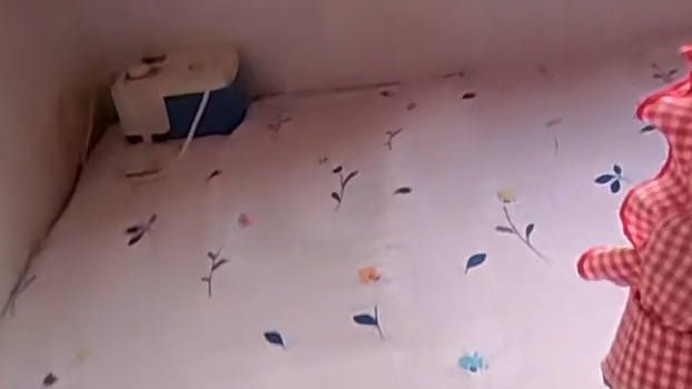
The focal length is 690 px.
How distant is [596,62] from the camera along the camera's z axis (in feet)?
3.341

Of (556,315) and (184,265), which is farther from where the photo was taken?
(184,265)

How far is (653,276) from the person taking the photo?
0.303 meters

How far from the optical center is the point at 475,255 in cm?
70.7

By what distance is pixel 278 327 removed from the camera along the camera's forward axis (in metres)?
0.666

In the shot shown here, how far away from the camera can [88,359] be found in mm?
646

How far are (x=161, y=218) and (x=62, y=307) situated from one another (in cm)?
17.0

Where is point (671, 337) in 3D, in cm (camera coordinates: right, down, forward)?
(13.8, 6.1, 29.4)

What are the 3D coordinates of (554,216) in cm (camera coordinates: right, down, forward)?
(22.5, 2.3, 74.8)

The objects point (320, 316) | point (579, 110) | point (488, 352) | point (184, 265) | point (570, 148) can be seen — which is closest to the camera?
point (488, 352)

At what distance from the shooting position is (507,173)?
0.817 meters

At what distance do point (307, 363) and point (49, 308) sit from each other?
278mm

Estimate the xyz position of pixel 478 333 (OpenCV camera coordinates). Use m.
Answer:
(0.120, 0.126, 0.625)

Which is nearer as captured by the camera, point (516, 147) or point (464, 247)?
point (464, 247)

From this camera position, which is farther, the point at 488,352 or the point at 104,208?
the point at 104,208

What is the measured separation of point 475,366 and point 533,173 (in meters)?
0.298

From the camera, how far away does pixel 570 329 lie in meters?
0.618

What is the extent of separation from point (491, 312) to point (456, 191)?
7.24 inches

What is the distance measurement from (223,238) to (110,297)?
13.4 cm

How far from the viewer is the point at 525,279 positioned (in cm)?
67.7

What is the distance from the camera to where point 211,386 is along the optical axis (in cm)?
61.2

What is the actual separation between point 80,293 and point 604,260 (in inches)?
21.96

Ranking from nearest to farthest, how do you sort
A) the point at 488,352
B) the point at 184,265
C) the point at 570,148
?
the point at 488,352 → the point at 184,265 → the point at 570,148
